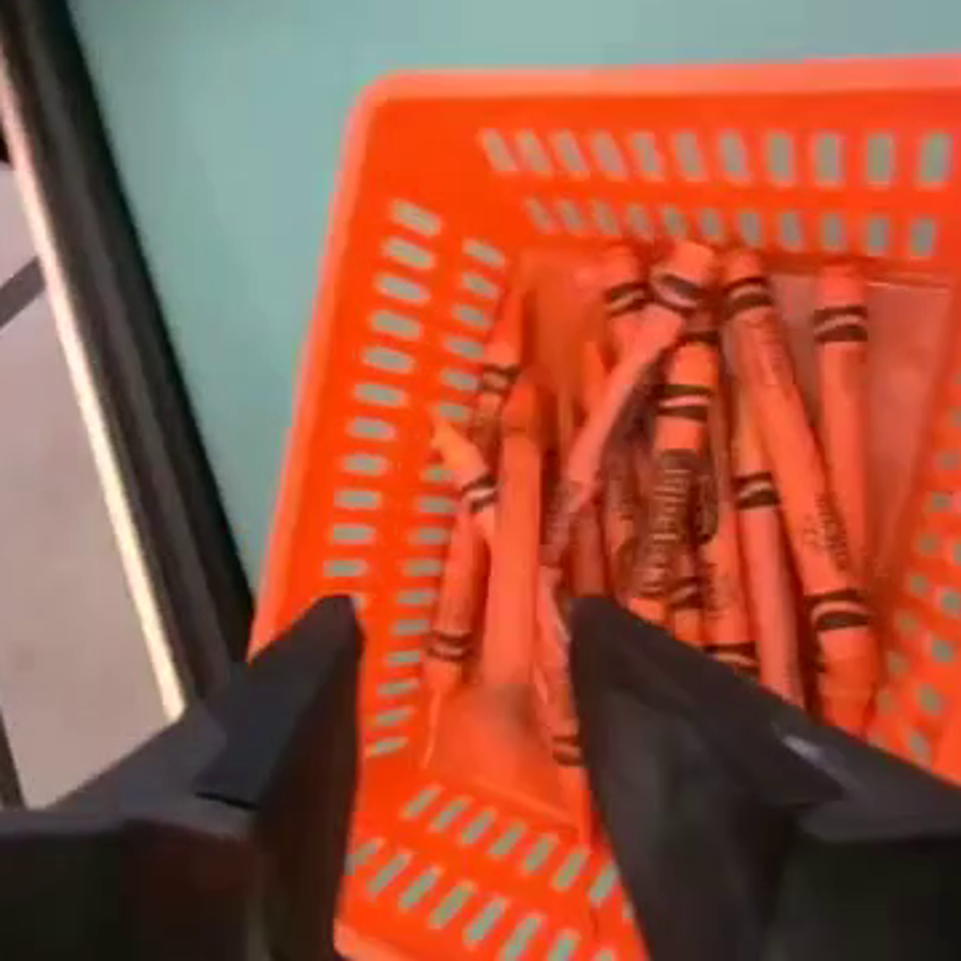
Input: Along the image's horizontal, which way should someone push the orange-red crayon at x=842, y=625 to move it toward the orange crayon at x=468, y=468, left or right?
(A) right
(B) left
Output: (B)
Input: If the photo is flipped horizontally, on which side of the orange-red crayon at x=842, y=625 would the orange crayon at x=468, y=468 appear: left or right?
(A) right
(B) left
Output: (A)
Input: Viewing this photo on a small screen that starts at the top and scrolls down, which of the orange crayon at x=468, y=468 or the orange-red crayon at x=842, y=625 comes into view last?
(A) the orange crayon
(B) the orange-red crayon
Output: (B)
